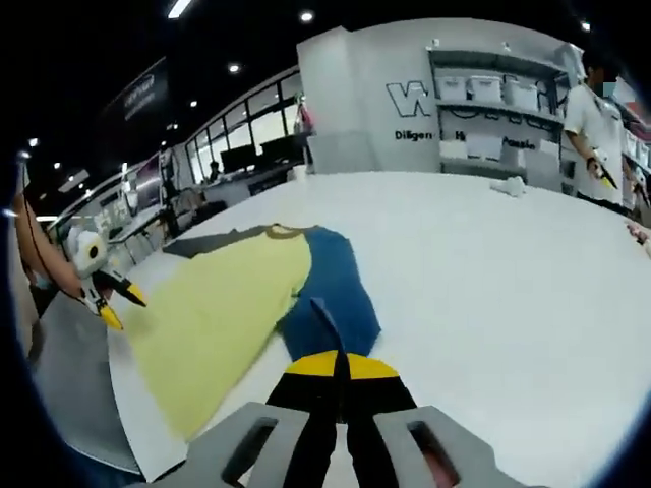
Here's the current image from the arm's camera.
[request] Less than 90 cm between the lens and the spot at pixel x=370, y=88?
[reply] Nope.
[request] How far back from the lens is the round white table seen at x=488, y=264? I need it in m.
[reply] 0.269 m.
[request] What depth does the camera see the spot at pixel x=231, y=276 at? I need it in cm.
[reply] 35.7 cm.
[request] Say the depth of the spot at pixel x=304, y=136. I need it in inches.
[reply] 97.3 in.
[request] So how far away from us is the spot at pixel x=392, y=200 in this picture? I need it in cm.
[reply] 57.3 cm.
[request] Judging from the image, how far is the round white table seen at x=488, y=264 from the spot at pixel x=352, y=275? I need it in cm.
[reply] 21.0 cm.
